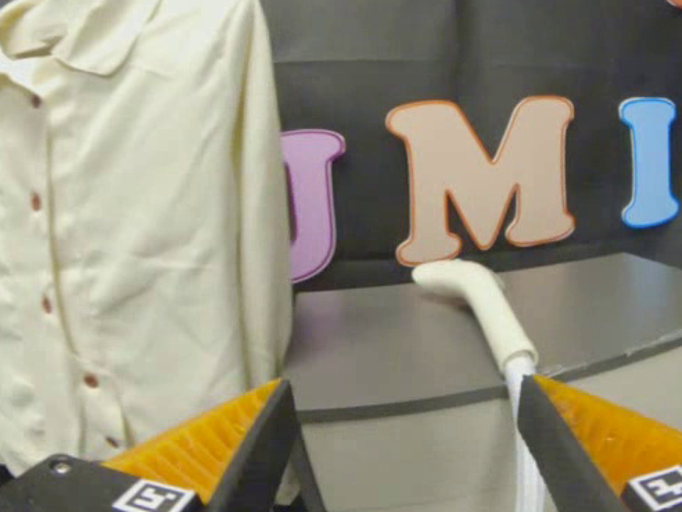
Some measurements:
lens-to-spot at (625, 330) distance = 36.9 centimeters
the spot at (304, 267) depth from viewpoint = 79.6 centimeters
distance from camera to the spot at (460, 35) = 69.0 centimeters
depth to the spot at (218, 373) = 34.1 centimeters
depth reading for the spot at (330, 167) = 73.5 centimeters
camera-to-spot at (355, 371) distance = 37.8 centimeters
